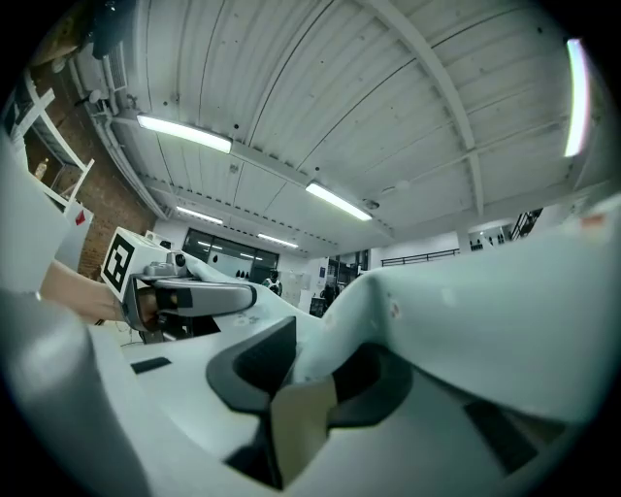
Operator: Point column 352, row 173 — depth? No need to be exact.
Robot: About 1.9 meters.
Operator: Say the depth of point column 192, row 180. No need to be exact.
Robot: It's about 2.3 meters away.
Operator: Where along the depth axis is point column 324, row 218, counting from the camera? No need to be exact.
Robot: 3.3 meters or so.
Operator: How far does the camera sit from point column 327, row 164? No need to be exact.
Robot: Roughly 1.8 meters.
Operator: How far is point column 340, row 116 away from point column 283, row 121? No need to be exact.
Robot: approx 0.6 meters
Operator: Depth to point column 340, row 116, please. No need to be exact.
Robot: 1.2 meters from the camera.
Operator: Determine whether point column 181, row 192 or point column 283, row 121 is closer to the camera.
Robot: Point column 283, row 121 is closer to the camera.
